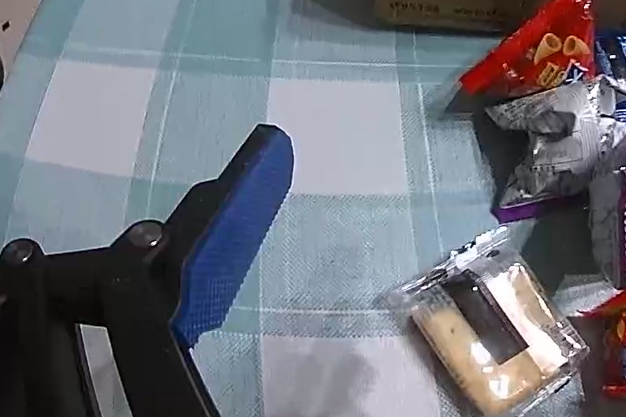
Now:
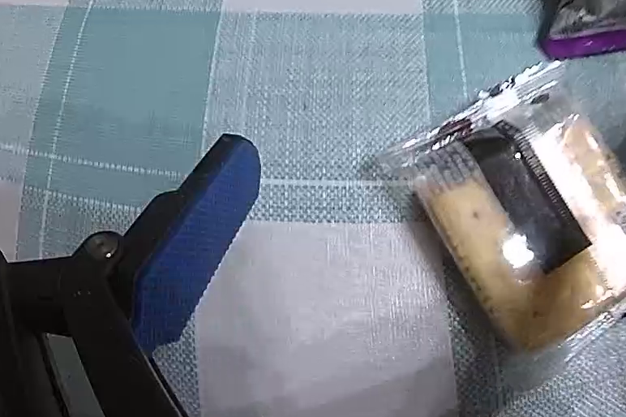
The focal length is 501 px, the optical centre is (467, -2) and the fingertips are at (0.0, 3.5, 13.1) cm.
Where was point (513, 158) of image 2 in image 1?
[475, 294]
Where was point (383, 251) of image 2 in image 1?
[390, 354]
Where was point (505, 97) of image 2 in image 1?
[469, 253]
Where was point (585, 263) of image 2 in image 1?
[525, 358]
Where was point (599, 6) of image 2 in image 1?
[533, 188]
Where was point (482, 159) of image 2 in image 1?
[454, 296]
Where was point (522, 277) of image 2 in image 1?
[484, 368]
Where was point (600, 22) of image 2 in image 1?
[536, 196]
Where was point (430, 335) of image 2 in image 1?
[424, 406]
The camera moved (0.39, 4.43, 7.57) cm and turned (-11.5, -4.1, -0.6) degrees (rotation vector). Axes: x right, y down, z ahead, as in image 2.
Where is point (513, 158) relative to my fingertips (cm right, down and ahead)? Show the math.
Match in image 1: (475, 294)
Lens distortion: too large to triangulate
Depth by eye ≈ 14.2 cm
Right of the camera ≈ 1.4 cm
Down from the camera ≈ 4.7 cm
Offset = (right, down, depth) − fingertips = (1.4, 4.7, 14.2) − (0.0, 3.5, 13.1) = (1.4, 1.2, 1.1) cm
Between the fingers? maybe
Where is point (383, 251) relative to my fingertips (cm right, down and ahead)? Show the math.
Match in image 1: (390, 354)
Lens distortion: too large to triangulate
Depth by eye ≈ 13.3 cm
Right of the camera ≈ -2.5 cm
Down from the camera ≈ 7.5 cm
Offset = (right, down, depth) − fingertips = (-2.5, 7.5, 13.3) − (0.0, 3.5, 13.1) = (-2.5, 4.0, 0.2) cm
Between the fingers? no
